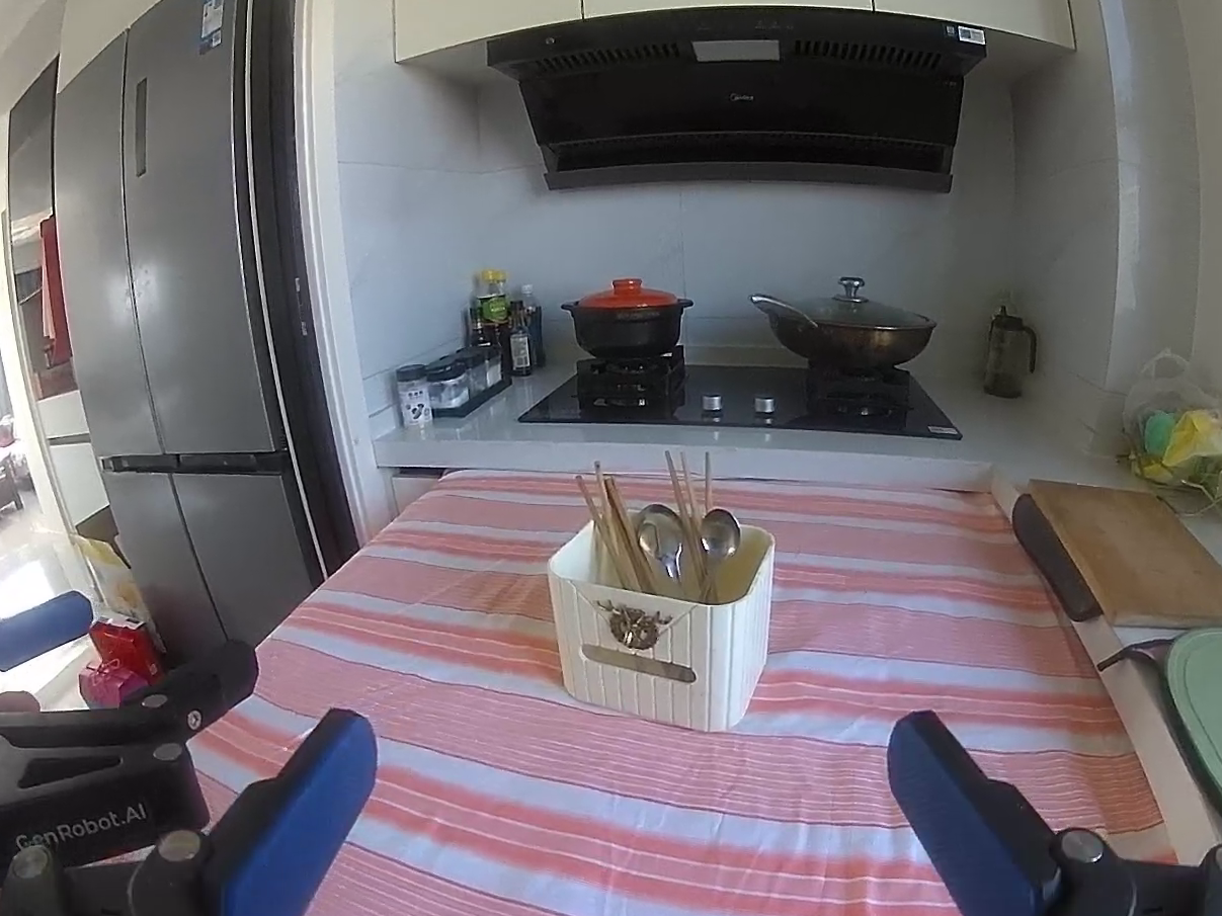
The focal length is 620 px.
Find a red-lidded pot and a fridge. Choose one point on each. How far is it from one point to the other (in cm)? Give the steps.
Red-lidded pot: pixel (631, 319), depth ≈ 108.1 cm
Fridge: pixel (153, 195), depth ≈ 84.1 cm
Gap in the image plane ≈ 100.7 cm
Depth gap = 108.1 − 84.1 = 24.0 cm
Straight-line distance = √(gap in the image plane² + depth gap²) = √(100.7² + 24.0²) = 103.5 cm
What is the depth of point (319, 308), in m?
0.863
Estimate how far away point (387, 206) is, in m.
0.974
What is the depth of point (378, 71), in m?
0.842
